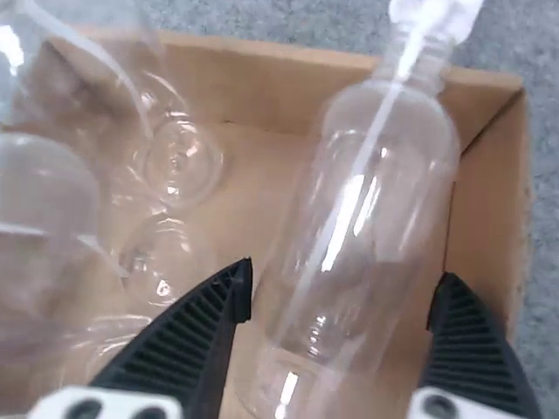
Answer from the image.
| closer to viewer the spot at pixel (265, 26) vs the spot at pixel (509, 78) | The spot at pixel (509, 78) |
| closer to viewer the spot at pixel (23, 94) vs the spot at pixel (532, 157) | The spot at pixel (532, 157) |
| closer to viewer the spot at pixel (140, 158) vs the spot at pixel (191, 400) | The spot at pixel (191, 400) |
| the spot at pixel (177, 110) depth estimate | 0.173 meters |
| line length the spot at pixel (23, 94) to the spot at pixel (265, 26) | 0.126 meters |
